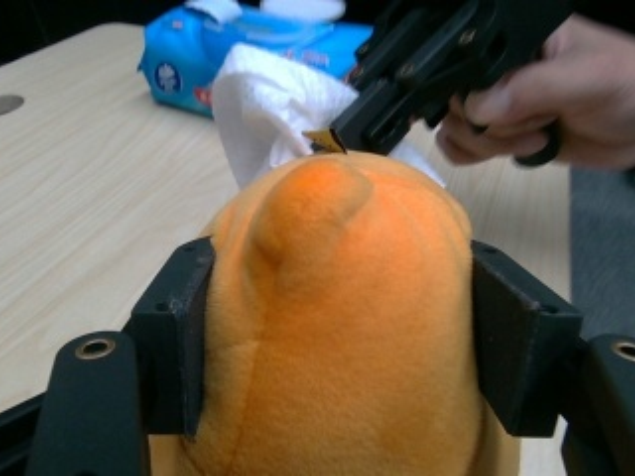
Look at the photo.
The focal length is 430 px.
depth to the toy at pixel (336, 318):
7.9 cm.
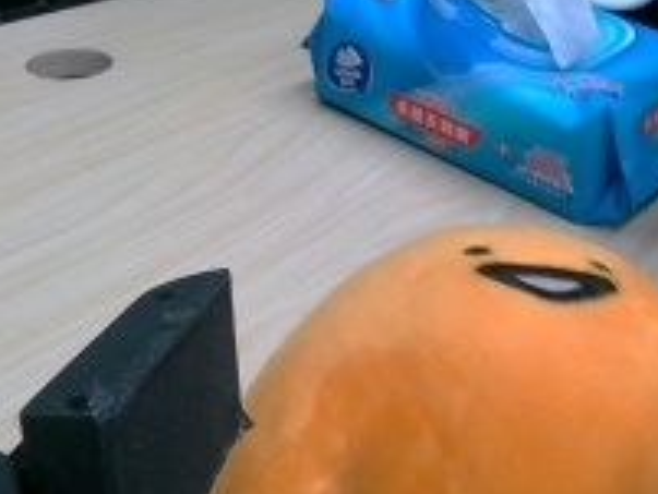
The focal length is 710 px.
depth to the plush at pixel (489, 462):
8.6 cm.
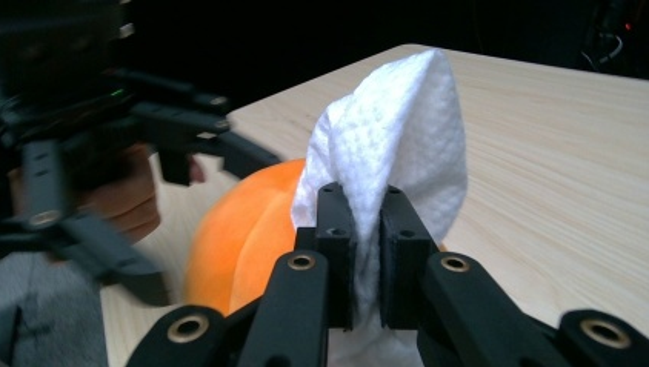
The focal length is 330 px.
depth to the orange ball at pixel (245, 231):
10.8 cm.
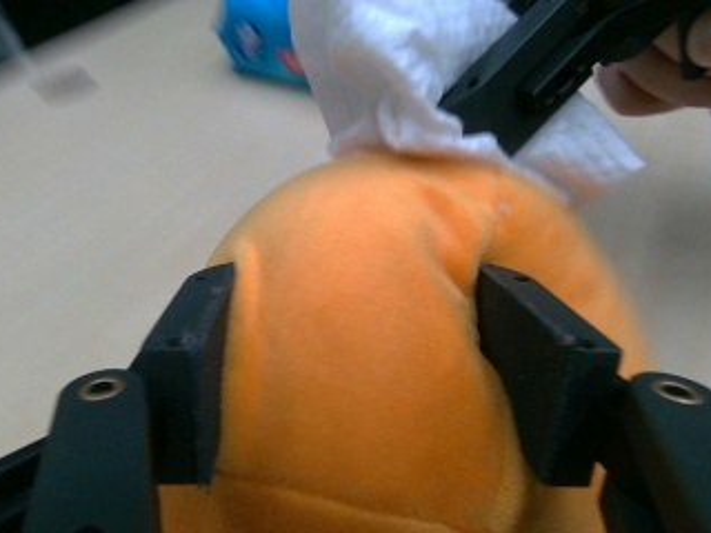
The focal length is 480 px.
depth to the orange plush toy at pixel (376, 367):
8.4 cm.
